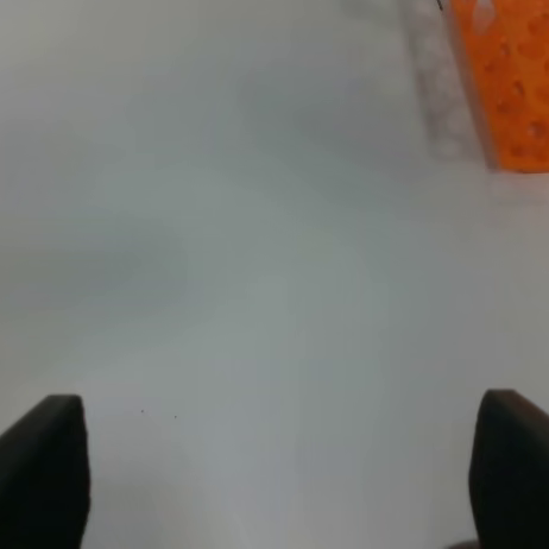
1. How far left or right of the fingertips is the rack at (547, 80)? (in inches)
My estimate is 6.3 in to the right.
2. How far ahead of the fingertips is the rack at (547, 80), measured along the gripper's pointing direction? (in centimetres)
Estimated 31.8 cm.
